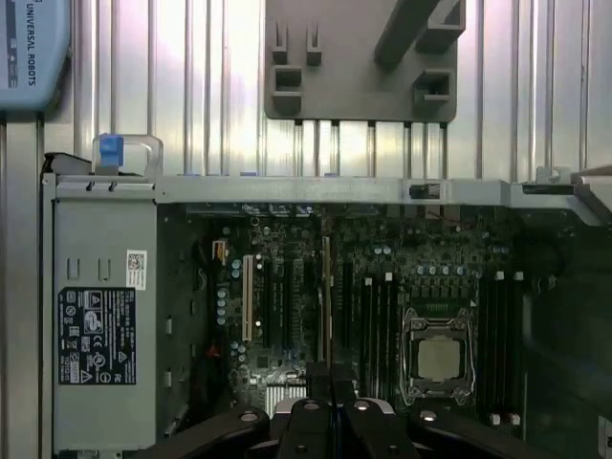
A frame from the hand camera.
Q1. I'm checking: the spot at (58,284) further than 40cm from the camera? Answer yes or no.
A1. no

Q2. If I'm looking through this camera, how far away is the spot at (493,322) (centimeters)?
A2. Estimated at 39.7cm.

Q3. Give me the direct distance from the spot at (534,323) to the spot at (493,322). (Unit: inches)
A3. Estimated: 1.5in.

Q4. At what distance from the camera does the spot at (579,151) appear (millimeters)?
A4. I'd say 416mm.

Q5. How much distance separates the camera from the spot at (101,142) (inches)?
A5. It's roughly 9.6in from the lens.

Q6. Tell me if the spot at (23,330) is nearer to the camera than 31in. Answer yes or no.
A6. yes

